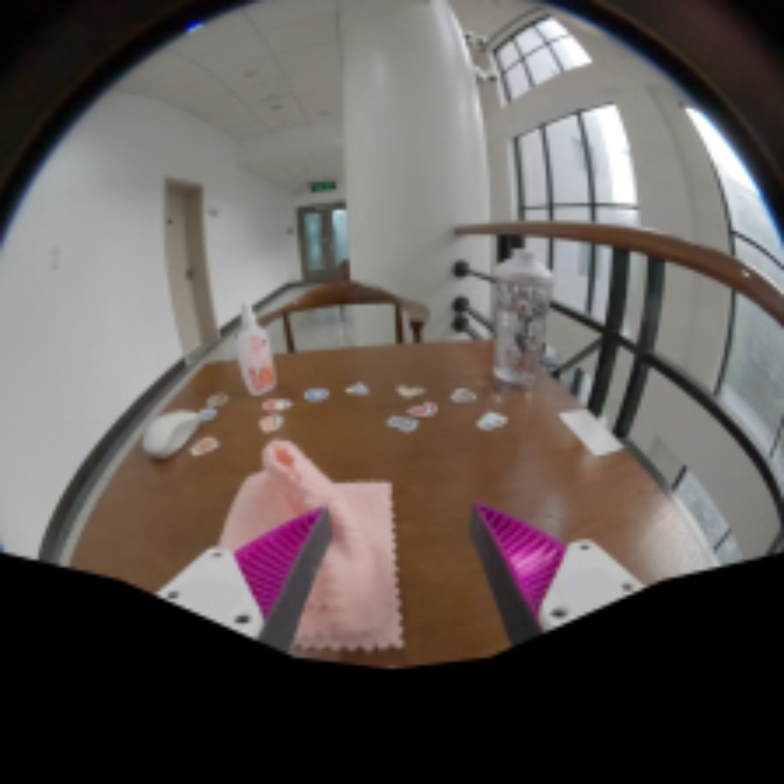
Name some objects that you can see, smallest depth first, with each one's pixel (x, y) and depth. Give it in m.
- white paper card: [596, 439]; 0.321 m
- white computer mouse: [169, 432]; 0.321 m
- small sticker: [204, 446]; 0.346 m
- clear plastic bottle: [523, 281]; 0.359 m
- small sticker: [491, 421]; 0.374 m
- small sticker: [404, 425]; 0.378 m
- small sticker: [267, 425]; 0.389 m
- white spray bottle: [257, 369]; 0.442 m
- wooden chair: [344, 288]; 1.095 m

